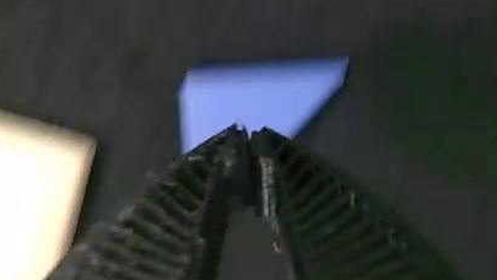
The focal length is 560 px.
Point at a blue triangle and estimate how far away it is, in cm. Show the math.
Position in the image: (279, 95)
Endpoints: (180, 111), (329, 97)
Span in pixels = sqrt((329 - 180)^2 + (111 - 97)^2) = 150 px
Physical span: about 4.5 cm
Depth = focal length * physical span / span in pixels = 560 * 4.5 / 150 = 16.8 cm
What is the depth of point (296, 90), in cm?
16.4
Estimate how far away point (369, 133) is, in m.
0.18
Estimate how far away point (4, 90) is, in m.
0.17
